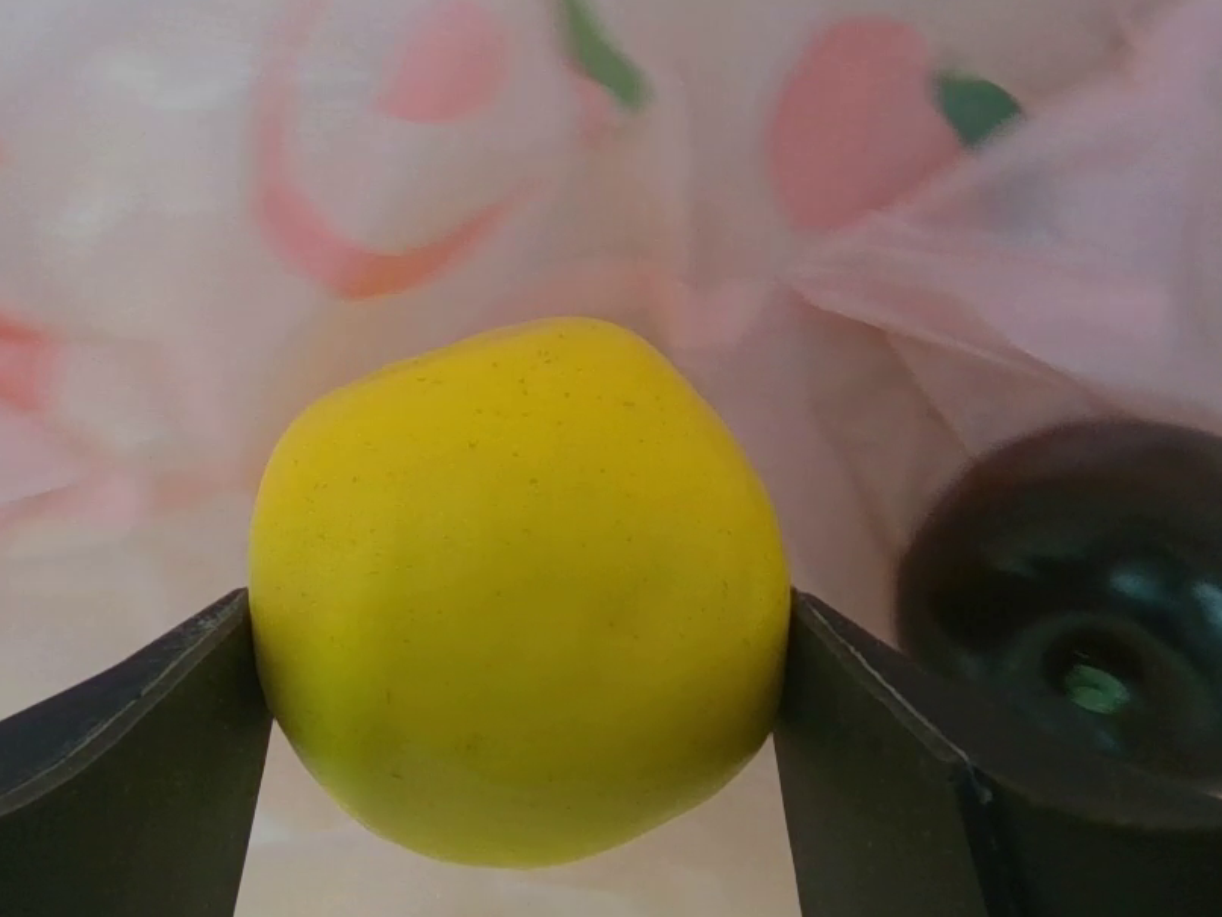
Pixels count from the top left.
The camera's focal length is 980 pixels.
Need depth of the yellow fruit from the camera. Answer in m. Approximately 0.116 m.
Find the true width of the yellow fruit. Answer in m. 0.071 m, roughly.
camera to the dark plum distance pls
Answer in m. The dark plum sits about 0.155 m away.
